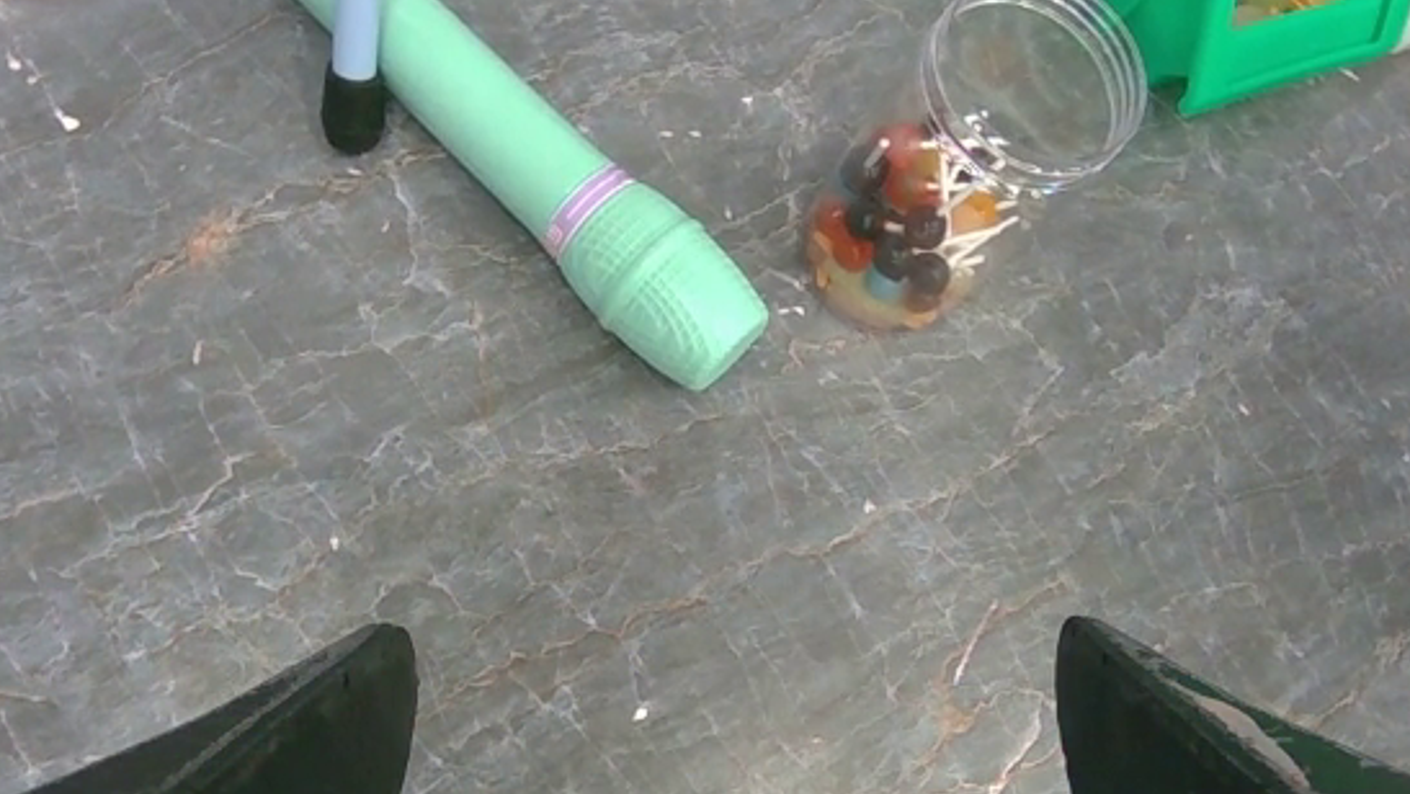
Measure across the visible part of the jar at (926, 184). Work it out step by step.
Real size ~ 12.4 cm
Opposite edges: (821, 290), (1105, 6)
Apparent size = sqrt((1105 - 821)**2 + (290 - 6)**2) = 402 px
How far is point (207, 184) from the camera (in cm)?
35.1
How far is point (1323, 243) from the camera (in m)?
0.473
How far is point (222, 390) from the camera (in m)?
0.337
